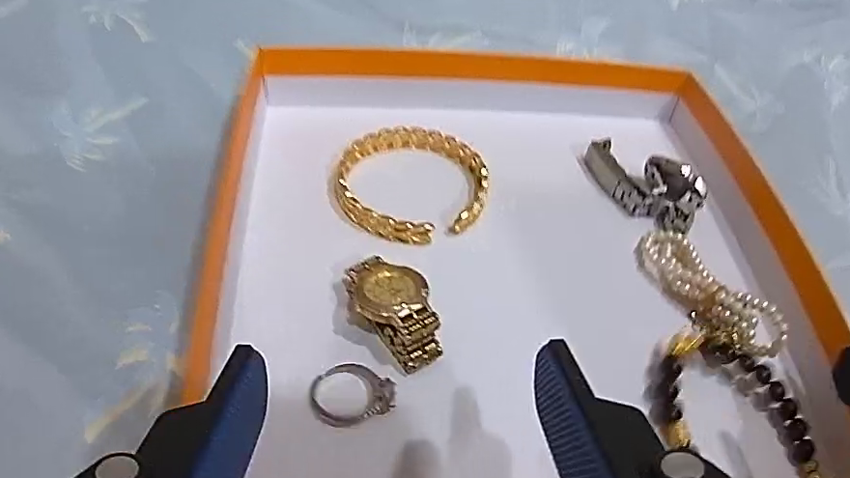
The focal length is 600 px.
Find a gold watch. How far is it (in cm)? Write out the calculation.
Position in the image: (396, 311)
Endpoints: (373, 257), (412, 373)
Apparent span = √((412 - 373)² + (373 - 257)²) = 122 px
Real span ≈ 3.8 cm
Distance = focal length × real span / apparent span = 600 × 3.8 / 122 = 18.7 cm
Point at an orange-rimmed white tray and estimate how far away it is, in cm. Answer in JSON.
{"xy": [242, 111], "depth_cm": 21.6}
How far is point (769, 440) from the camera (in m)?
0.159
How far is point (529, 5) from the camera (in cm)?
31.3
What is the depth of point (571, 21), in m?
0.310
